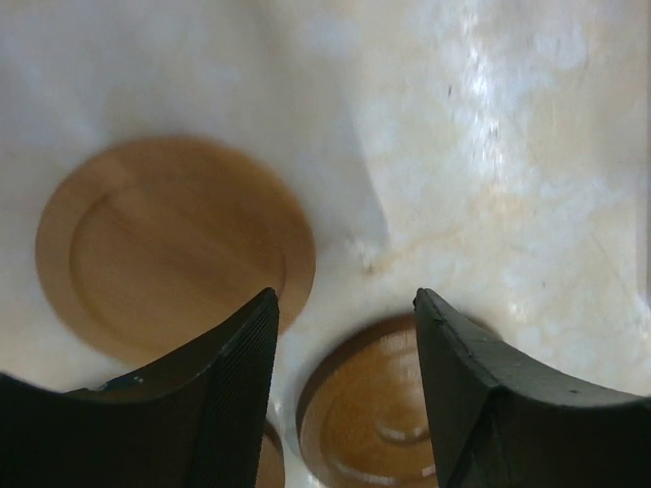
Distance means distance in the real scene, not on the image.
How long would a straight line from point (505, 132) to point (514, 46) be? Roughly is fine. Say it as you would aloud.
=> Three centimetres.
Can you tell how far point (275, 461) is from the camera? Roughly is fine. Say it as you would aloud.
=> Twenty centimetres.
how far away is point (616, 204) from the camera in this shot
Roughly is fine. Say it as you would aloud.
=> Eighteen centimetres.
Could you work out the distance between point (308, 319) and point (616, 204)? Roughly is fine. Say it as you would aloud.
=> Fourteen centimetres.
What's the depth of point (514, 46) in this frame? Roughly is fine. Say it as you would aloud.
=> Fourteen centimetres.
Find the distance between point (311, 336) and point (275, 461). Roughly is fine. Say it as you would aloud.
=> Seven centimetres.
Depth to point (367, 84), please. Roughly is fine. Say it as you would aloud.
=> Fourteen centimetres.
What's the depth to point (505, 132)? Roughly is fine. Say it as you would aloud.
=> Sixteen centimetres.
